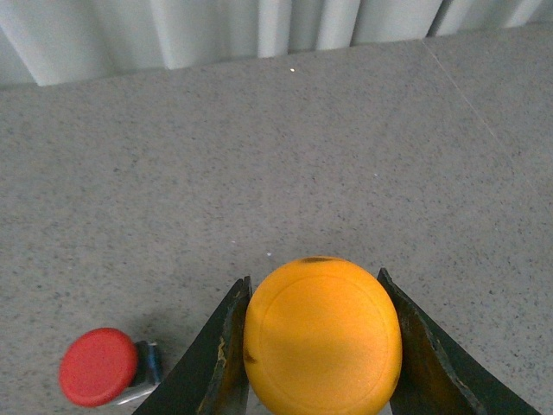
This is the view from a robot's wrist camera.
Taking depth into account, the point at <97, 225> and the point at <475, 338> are 33.0 centimeters apart.
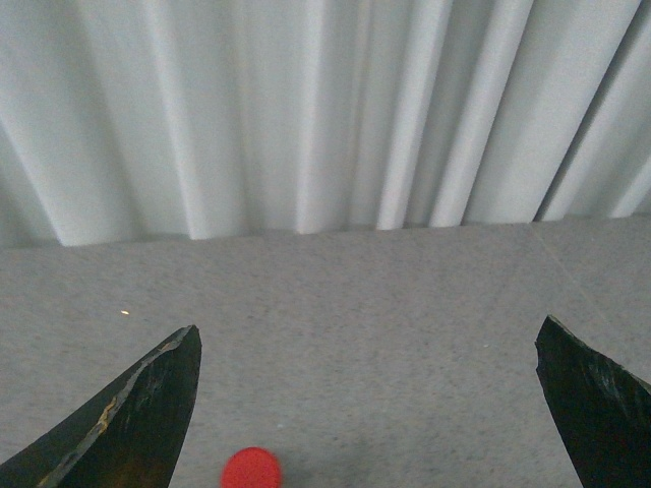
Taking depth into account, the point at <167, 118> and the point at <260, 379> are 29.0 centimeters apart.
